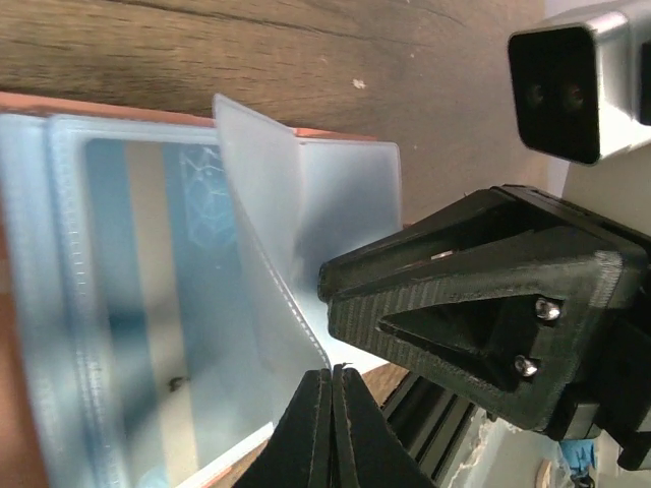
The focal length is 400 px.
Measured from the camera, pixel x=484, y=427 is 33.4 cm away.
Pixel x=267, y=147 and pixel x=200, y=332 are 6.0 cm apart.
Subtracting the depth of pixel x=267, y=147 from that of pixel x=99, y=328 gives -3.9 cm.
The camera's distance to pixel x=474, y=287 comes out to 11.4 cm.
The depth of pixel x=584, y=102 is 11.6 cm.
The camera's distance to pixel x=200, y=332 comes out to 11.0 cm.
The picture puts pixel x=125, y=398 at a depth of 9.5 cm.
